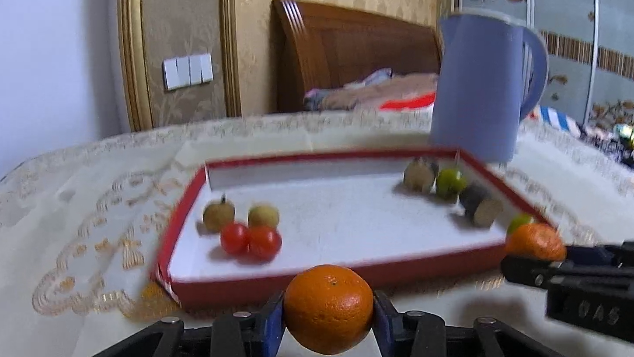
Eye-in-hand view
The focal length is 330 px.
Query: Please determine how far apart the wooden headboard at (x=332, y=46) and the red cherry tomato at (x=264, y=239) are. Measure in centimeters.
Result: The estimated distance from the red cherry tomato at (x=264, y=239) to the wooden headboard at (x=332, y=46) is 131.5 cm.
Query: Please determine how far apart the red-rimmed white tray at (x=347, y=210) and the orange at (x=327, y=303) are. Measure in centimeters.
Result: The estimated distance from the orange at (x=327, y=303) to the red-rimmed white tray at (x=347, y=210) is 20.2 cm.
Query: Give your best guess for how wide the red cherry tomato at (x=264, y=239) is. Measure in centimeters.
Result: The physical width of the red cherry tomato at (x=264, y=239) comes out to 2.4 cm.
